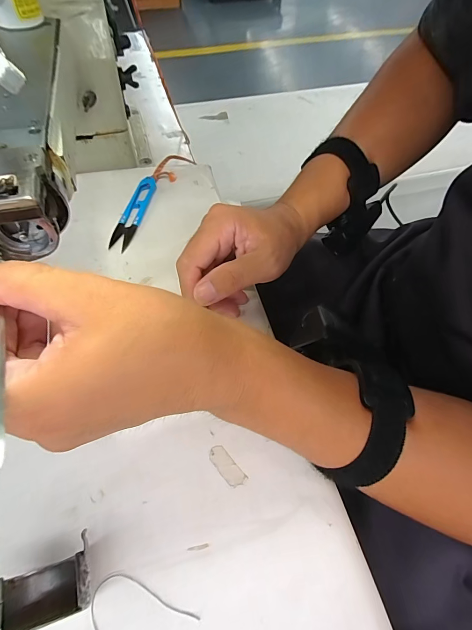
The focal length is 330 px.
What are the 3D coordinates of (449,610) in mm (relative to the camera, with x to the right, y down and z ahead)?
(187, 259, 271)

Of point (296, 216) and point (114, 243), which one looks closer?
point (296, 216)

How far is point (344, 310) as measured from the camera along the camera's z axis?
435 mm

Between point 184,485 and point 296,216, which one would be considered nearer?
point 184,485

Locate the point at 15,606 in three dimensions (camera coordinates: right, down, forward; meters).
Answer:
(-0.121, 0.160, 0.167)

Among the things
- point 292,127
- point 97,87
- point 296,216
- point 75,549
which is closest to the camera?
point 75,549

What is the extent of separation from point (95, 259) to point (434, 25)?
14.13 inches

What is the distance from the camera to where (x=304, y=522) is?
0.666 ft

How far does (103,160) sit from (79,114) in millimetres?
53

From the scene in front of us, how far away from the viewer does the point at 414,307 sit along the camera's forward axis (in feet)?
1.308

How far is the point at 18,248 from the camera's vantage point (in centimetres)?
18.5

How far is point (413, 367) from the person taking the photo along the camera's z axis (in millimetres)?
346

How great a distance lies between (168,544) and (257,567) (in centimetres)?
5.7

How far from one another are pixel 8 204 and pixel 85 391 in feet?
0.323

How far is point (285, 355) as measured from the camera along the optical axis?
0.518ft

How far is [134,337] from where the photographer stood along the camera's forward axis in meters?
0.132

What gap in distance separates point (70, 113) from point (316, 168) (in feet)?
0.801

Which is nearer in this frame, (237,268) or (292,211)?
(237,268)

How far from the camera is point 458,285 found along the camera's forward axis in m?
0.290

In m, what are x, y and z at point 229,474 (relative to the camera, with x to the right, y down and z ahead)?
(-0.004, 0.111, 0.218)

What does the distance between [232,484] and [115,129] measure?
37.4cm

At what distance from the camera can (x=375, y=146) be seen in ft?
1.055

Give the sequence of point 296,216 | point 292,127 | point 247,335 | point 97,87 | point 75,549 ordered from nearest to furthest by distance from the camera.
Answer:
point 247,335 → point 75,549 → point 296,216 → point 97,87 → point 292,127
